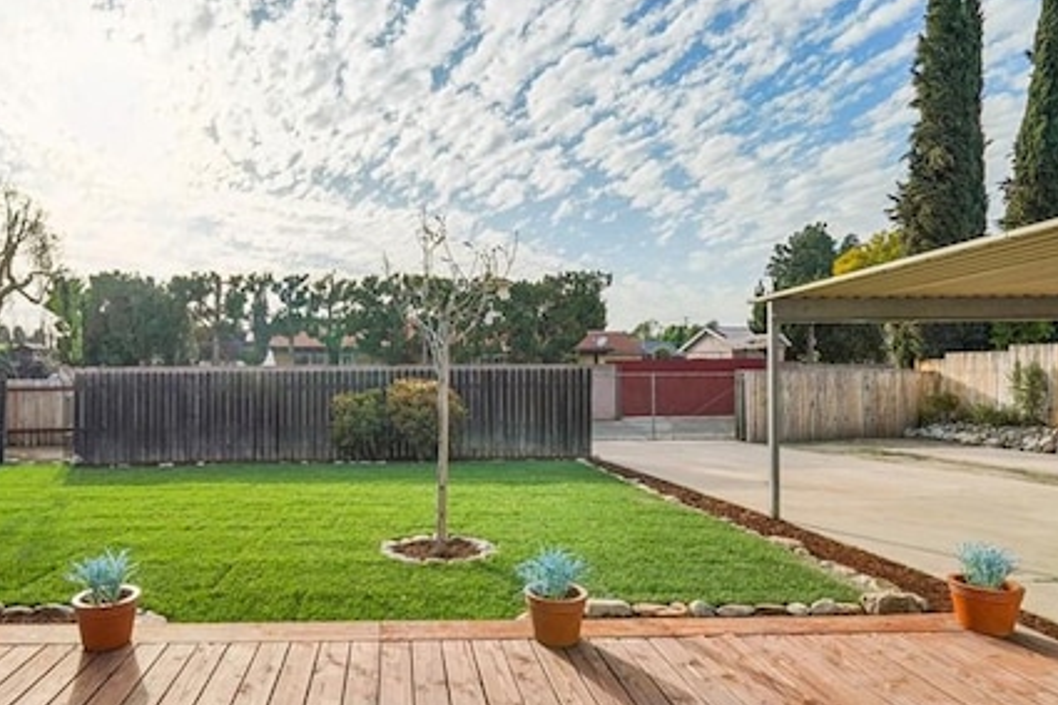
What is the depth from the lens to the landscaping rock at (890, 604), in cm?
410.5
